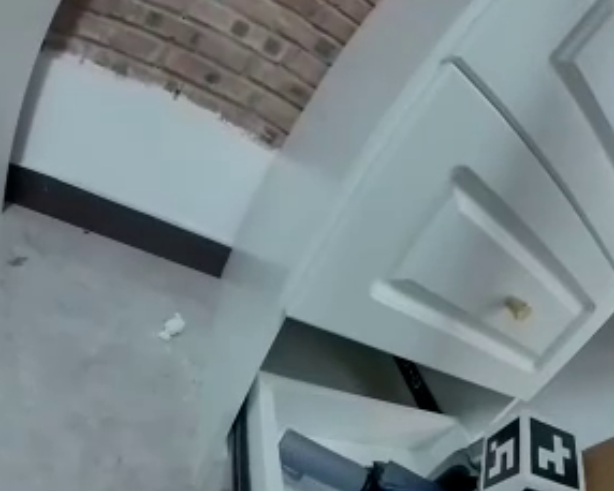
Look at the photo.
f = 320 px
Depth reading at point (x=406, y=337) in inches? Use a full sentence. Point (x=406, y=337) lies at roughly 11.1 in from the camera.
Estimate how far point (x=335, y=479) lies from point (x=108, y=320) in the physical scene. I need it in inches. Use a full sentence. A string stretched from point (x=108, y=320) to point (x=335, y=479) would measure 19.8 in.
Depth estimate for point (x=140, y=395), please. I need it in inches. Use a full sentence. From the viewpoint of this photo, point (x=140, y=395) is 17.8 in away.
